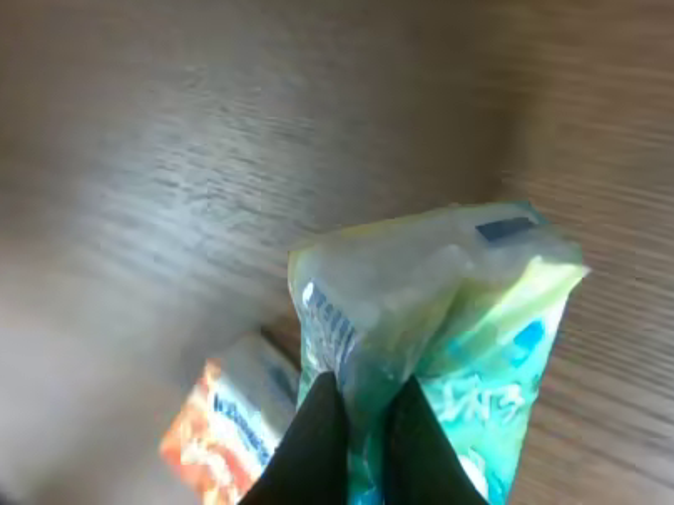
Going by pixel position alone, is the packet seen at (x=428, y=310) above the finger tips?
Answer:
yes
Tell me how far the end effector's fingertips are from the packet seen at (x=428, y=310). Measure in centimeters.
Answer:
2.3 cm
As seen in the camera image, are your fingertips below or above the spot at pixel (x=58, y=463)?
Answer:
above
